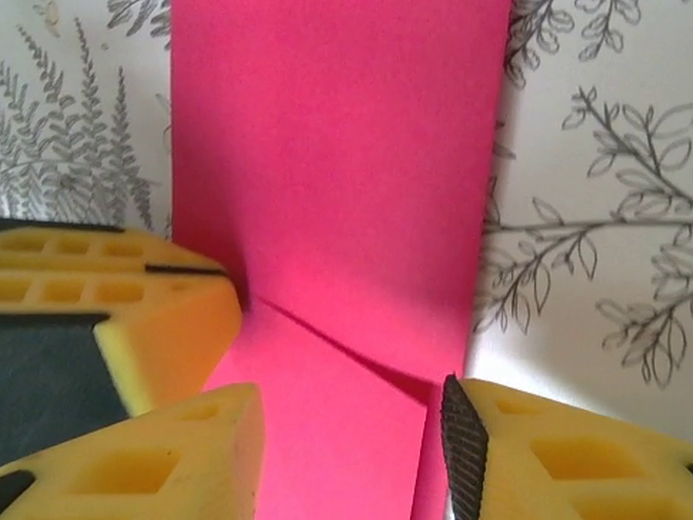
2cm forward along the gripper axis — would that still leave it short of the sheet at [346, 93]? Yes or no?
Yes.
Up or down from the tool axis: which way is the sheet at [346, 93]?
Up.
